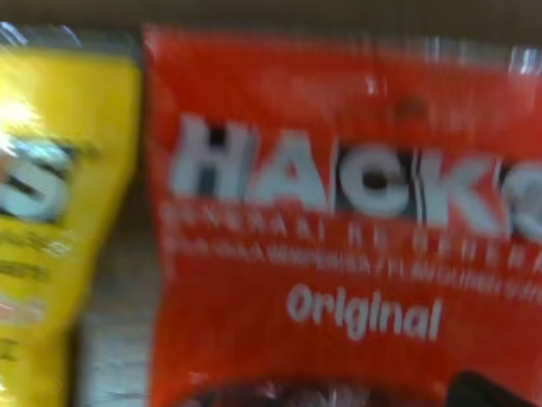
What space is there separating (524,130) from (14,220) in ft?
0.368

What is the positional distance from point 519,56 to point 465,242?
60 millimetres

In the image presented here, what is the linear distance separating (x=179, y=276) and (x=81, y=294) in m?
0.025

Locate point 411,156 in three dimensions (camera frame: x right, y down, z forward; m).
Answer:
(0.030, -0.010, 0.122)

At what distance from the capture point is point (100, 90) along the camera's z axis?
0.118 m

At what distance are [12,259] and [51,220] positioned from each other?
0.038 ft

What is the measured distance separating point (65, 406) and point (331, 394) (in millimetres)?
71

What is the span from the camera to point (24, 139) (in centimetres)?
11.6

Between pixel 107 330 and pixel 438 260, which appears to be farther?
pixel 107 330

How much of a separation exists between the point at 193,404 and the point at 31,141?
6.7 cm

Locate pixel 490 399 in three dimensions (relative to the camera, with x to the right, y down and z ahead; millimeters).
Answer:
(33, 29, 86)

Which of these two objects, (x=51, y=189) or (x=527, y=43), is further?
(x=527, y=43)

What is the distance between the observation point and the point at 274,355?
11.4 cm

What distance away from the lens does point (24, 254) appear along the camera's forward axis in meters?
0.111

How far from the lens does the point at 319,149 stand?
0.399ft

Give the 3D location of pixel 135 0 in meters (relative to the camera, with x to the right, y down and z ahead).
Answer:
(-0.035, -0.052, 0.139)

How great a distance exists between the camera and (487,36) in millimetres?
149

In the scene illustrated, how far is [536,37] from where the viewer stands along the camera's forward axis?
0.151 m

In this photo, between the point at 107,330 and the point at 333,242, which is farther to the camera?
the point at 107,330

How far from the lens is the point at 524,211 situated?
0.402ft

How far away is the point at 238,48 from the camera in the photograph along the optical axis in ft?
0.384
